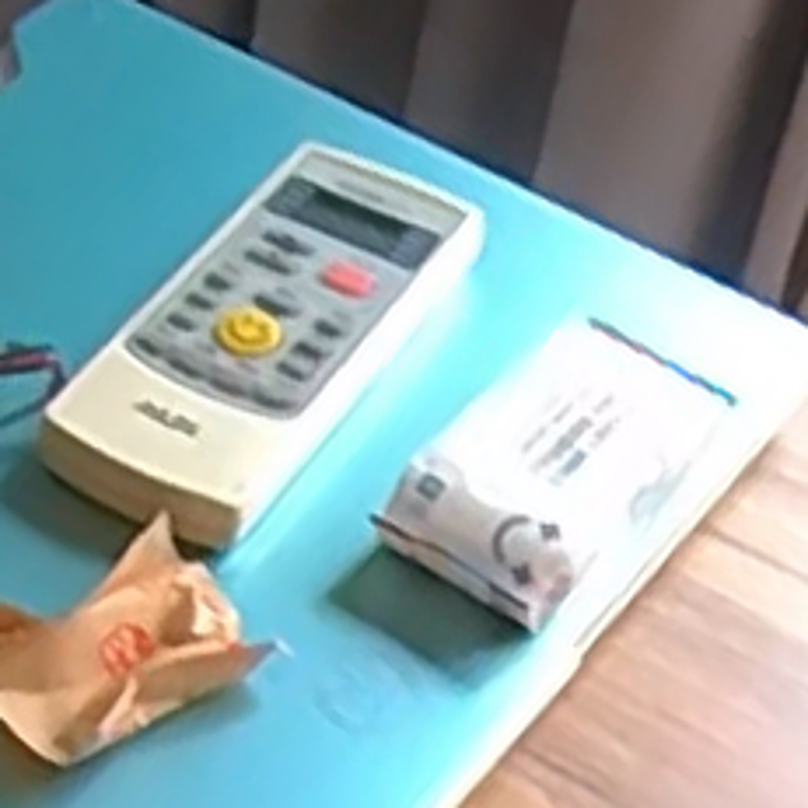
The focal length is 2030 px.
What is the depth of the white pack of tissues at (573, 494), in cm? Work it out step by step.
Edges: (439, 580), (661, 358)
Real size ≈ 7.3 cm
Size in pixels = √((661 - 439)² + (580 - 358)²) = 314 px
Distance = focal length · real size / size in pixels = 2030 · 7.3 / 314 = 47.2 cm
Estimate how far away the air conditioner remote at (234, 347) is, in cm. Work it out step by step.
Edges: (395, 171), (109, 512)
Real size ≈ 11.1 cm
Size in pixels = √((395 - 109)² + (512 - 171)²) = 445 px
Distance = focal length · real size / size in pixels = 2030 · 11.1 / 445 = 50.6 cm
